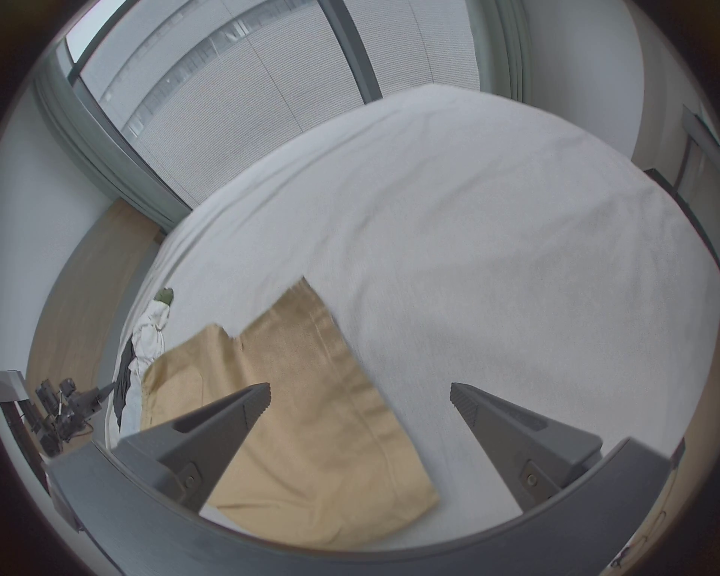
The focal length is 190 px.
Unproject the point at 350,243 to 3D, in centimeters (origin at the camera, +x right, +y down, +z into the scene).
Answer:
(-1.2, -6.1, 25.6)

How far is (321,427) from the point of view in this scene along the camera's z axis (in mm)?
155

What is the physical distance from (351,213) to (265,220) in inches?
8.93

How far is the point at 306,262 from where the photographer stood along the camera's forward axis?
10.55 inches

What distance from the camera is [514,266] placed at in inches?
6.30

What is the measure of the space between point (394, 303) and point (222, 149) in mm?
1356

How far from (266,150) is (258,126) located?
152 mm

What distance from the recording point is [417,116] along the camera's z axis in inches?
17.41

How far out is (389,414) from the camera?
0.142m

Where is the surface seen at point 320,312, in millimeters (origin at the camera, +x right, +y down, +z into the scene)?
(-43, 26, 211)

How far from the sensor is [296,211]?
1.176ft

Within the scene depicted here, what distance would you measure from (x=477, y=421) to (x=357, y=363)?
0.121 m

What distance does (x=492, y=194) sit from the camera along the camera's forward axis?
0.212 m

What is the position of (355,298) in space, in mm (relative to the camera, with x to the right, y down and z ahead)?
(-4, 10, 208)

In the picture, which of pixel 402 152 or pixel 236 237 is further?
pixel 236 237

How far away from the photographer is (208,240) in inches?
19.62

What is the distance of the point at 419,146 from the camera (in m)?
0.337

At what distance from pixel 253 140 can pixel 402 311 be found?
1.292 meters

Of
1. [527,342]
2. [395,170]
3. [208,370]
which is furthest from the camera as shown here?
[395,170]

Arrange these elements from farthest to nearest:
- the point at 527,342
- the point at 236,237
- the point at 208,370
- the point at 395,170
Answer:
the point at 236,237 > the point at 395,170 > the point at 208,370 > the point at 527,342

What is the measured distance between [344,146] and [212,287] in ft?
1.617

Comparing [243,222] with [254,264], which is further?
[243,222]
